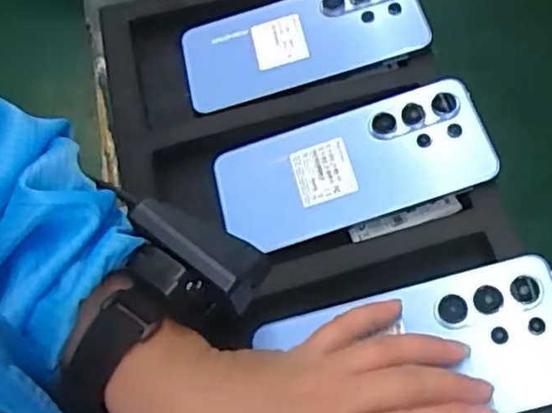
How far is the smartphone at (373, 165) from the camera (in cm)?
41.5
